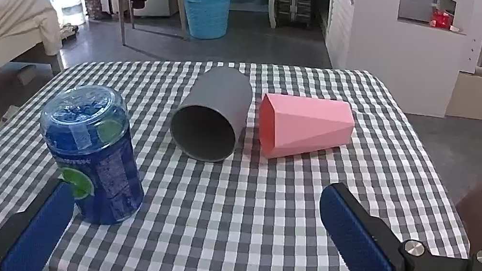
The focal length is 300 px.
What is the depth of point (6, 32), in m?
1.30
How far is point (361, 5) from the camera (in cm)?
102.8
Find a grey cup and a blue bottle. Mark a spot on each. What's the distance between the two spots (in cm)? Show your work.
Grey cup: pixel (210, 119), depth ≈ 35.2 cm
Blue bottle: pixel (84, 123), depth ≈ 19.4 cm
Offset in the image plane ≈ 9.4 cm
Depth offset = 35.2 − 19.4 = 15.8 cm
Straight-line distance = √(offset in the image plane² + depth offset²) = √(9.4² + 15.8²) = 18.4 cm
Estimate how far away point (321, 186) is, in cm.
26.6
